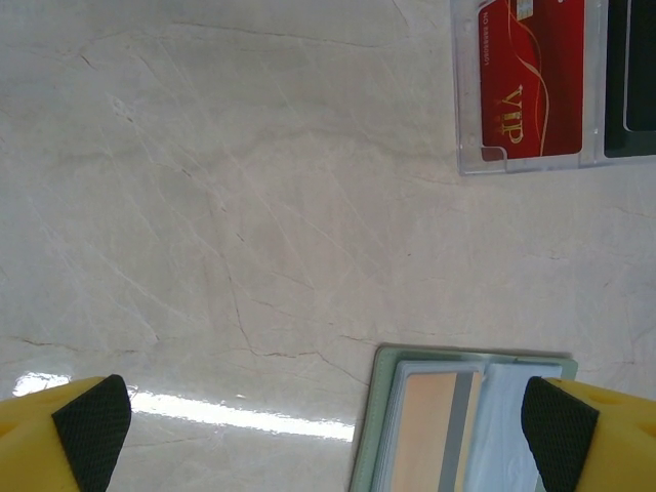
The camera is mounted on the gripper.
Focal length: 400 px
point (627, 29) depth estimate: 19cm
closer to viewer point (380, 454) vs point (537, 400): point (537, 400)
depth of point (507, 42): 21cm
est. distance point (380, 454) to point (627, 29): 26cm
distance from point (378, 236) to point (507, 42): 12cm
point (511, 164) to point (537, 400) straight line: 17cm
